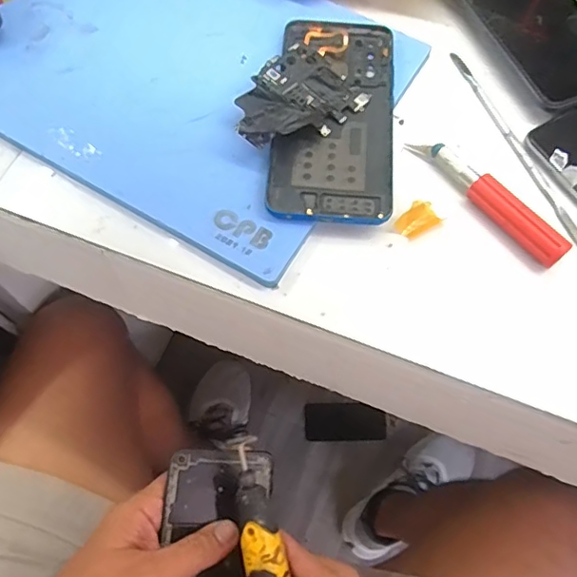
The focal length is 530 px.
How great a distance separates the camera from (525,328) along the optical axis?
0.305 meters

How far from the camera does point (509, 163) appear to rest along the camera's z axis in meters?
0.353

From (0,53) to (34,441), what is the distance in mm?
318

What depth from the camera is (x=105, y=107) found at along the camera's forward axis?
13.83 inches

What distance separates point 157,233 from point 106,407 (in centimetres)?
26.6

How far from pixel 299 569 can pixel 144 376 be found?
15.37 inches

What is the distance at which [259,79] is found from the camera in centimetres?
35.1

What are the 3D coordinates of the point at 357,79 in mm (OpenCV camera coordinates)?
(48, -144, 366)

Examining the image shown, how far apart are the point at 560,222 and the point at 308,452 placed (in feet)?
2.535

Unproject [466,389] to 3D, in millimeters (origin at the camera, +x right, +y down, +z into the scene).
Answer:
(100, 56, 299)

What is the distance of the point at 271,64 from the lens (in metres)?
0.359

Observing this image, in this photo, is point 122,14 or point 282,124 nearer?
point 282,124

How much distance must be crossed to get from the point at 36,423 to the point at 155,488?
19.5 centimetres

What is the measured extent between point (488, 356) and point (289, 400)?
0.776 metres

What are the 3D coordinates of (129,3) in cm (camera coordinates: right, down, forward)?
(-11.7, -21.0, 39.3)

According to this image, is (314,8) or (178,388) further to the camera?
(178,388)

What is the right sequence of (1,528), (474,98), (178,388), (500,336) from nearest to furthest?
(500,336) → (474,98) → (1,528) → (178,388)

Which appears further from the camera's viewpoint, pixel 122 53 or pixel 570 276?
pixel 122 53

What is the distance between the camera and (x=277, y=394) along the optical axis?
3.413ft

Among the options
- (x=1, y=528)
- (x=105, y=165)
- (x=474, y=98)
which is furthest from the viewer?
(x=1, y=528)

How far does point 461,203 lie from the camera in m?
0.337

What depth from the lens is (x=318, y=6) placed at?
40.4cm

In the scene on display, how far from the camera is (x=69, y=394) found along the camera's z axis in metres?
0.503
